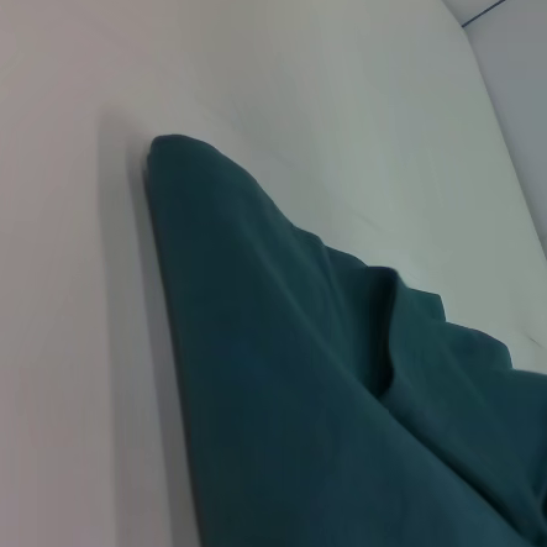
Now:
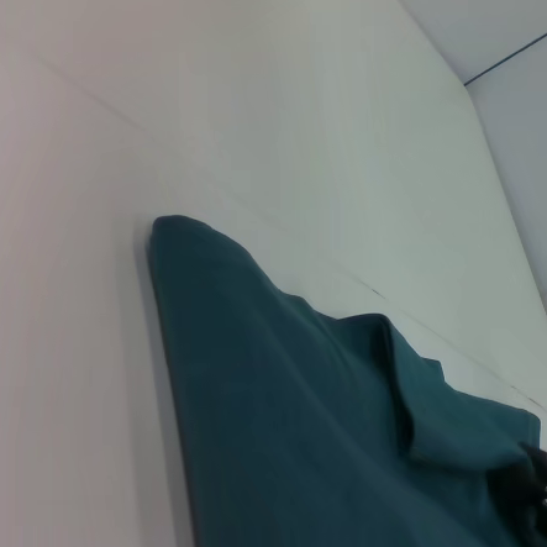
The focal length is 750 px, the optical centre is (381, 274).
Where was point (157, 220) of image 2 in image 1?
[155, 139]
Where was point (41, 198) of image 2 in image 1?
[34, 113]
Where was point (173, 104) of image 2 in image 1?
[165, 27]
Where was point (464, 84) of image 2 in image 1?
[462, 26]
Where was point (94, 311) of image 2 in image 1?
[92, 228]
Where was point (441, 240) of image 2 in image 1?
[440, 179]
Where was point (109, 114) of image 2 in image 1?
[100, 33]
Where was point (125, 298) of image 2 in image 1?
[123, 217]
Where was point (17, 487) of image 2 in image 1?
[21, 393]
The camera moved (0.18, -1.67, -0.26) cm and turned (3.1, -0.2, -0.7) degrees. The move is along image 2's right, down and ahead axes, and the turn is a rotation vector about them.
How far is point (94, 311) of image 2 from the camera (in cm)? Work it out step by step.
In image 1: (92, 228)
Lens distortion: small
Without the rotation = (92, 228) rotated by (-3.1, 0.2, 0.7) degrees = (96, 265)
Shift in y = 265 - 311 = -46 px
Pixels from centre = 265 - 274 = -9 px
Depth = (focal length * move down - pixels from centre * move ahead) / shift = (750 * (-1.67) - (-9) * (-0.26)) / (-46) = (-1252.5 - 2.34) / (-46) = -1254.84 / (-46) = 27.3 cm
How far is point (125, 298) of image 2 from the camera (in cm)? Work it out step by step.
In image 1: (123, 217)
Lens distortion: small
Without the rotation = (123, 217) rotated by (-3.1, 0.2, 0.7) degrees = (127, 255)
Shift in y = 255 - 298 = -43 px
Pixels from centre = 255 - 274 = -19 px
Depth = (focal length * move down - pixels from centre * move ahead) / shift = (750 * (-1.67) - (-19) * (-0.26)) / (-43) = (-1252.5 - 4.94) / (-43) = -1257.44 / (-43) = 29.2 cm
